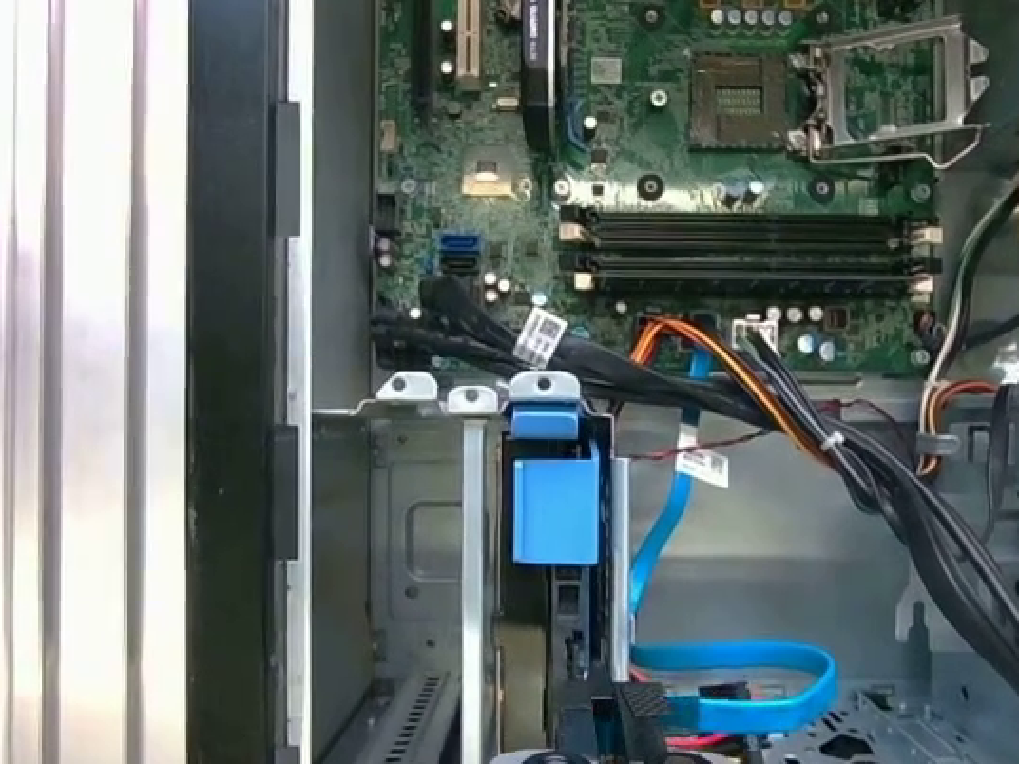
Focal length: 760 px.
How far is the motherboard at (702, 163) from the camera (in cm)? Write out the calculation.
Actual size ≈ 24.2 cm
Edges: (378, 152), (933, 171)
Apparent size = sqrt((933 - 378)^2 + (171 - 152)^2) = 555 px
Distance = focal length * actual size / apparent size = 760 * 24.2 / 555 = 33.1 cm
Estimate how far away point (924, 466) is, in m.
0.311
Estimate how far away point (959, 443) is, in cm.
29.5
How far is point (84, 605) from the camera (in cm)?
34.7
